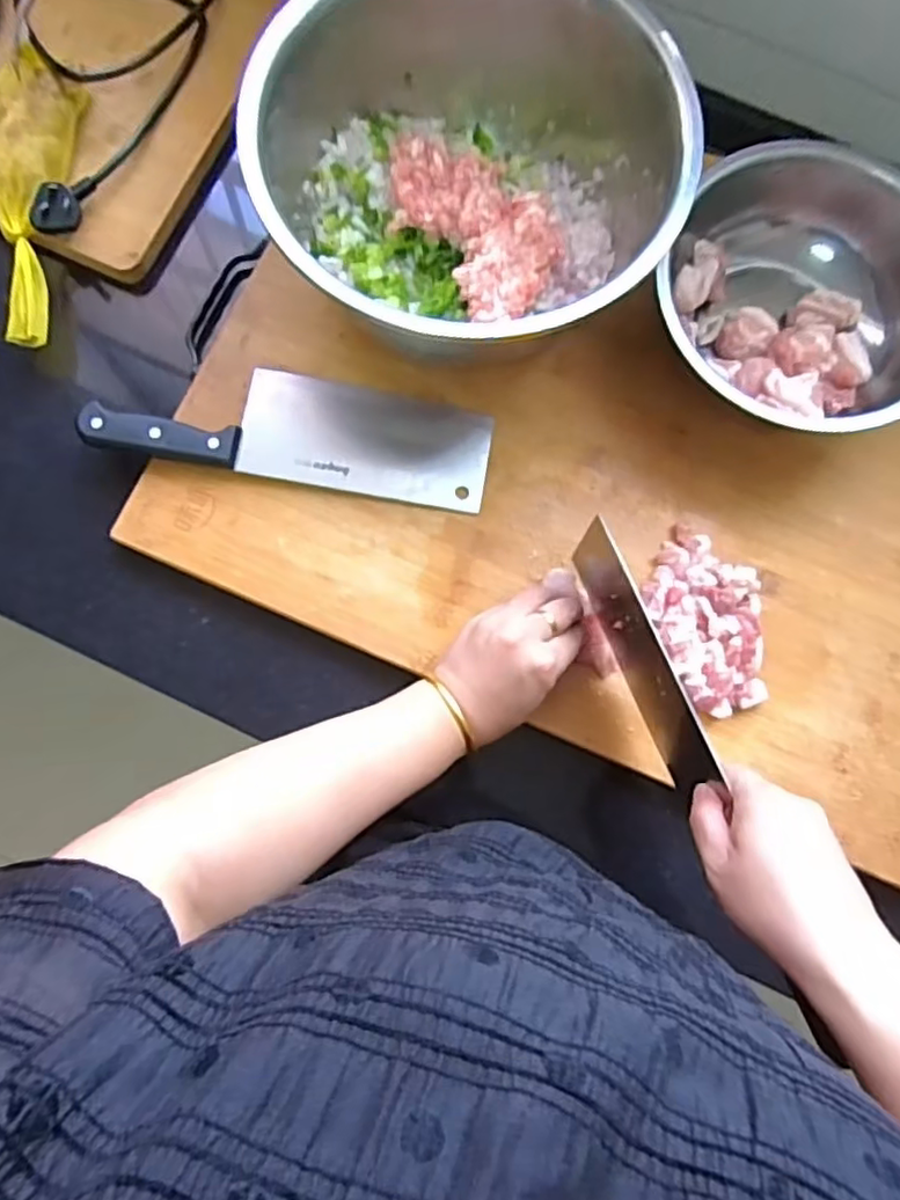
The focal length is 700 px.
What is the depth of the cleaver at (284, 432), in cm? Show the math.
Opposite edges: (87, 404), (487, 477)
Actual span ≈ 28.7 cm
Span in pixels = sqrt((487 - 87)^2 + (477 - 404)^2) = 407 px
Distance = focal length * actual span / span in pixels = 700 * 28.7 / 407 = 49.4 cm
